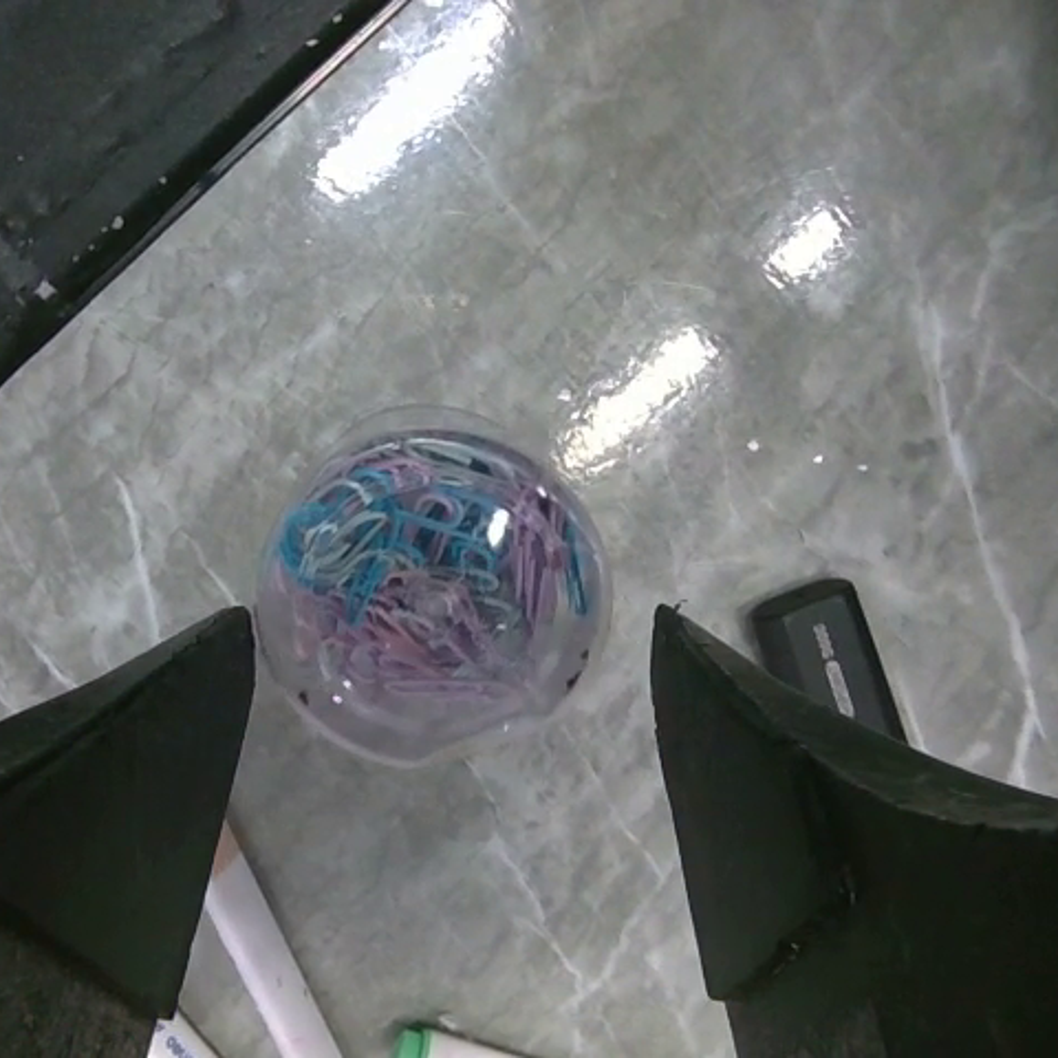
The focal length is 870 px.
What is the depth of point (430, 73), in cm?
17.6
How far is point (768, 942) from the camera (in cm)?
8.8
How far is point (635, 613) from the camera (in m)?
0.20
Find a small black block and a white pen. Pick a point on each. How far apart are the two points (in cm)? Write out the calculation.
Small black block: at (832, 655), depth ≈ 19.4 cm
White pen: at (267, 970), depth ≈ 20.4 cm
Offset in the image plane ≈ 15.0 cm
Depth offset = 20.4 − 19.4 = 1.0 cm
Straight-line distance = √(offset in the image plane² + depth offset²) = √(15.0² + 1.0²) = 15.0 cm
